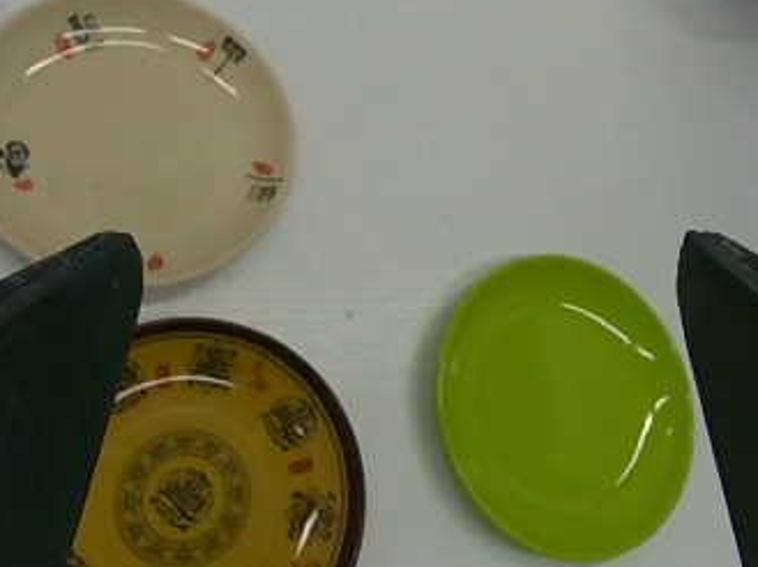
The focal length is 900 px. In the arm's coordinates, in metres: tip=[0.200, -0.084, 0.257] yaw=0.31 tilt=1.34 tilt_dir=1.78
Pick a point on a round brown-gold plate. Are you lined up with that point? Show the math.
Round brown-gold plate: pixel (196, 499)
Where the gripper would land, going straight down: (168, 444)
Offset right in the image: about 0.014 m
Offset up in the image: about -0.020 m
Image right, in the arm's axes = (cos(yaw), sin(yaw)) = (cos(0.31), sin(0.31)) = (0.952, 0.305)
Image up, in the arm's axes = (-sin(yaw), cos(yaw)) = (-0.305, 0.952)
Move = offset right * image right + offset up * image up = 0.014 * (0.952, 0.305) + (-0.020) * (-0.305, 0.952) = (0.019, -0.015) m
Goal = tip + move = (0.200, -0.084) + (0.019, -0.015) = (0.219, -0.099) m
Length of the move = sqrt(0.019^2 + (-0.015)^2) = 0.024 m
Lined up (within 0.02 m)? 0.024 >= 0.02, so no
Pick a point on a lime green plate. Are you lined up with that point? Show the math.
Lime green plate: pixel (572, 399)
Where the gripper would land, going straight down: (168, 444)
Offset right in the image: about 0.199 m
Offset up in the image: about 0.032 m
Image right, in the arm's axes = (cos(yaw), sin(yaw)) = (cos(0.31), sin(0.31)) = (0.952, 0.305)
Image up, in the arm's axes = (-sin(yaw), cos(yaw)) = (-0.305, 0.952)
Move = offset right * image right + offset up * image up = 0.199 * (0.952, 0.305) + 0.032 * (-0.305, 0.952) = (0.180, 0.091) m
Goal = tip + move = (0.200, -0.084) + (0.180, 0.091) = (0.380, 0.007) m
Length of the move = sqrt(0.180^2 + 0.091^2) = 0.202 m
Lined up (within 0.02 m)? 0.202 >= 0.02, so no
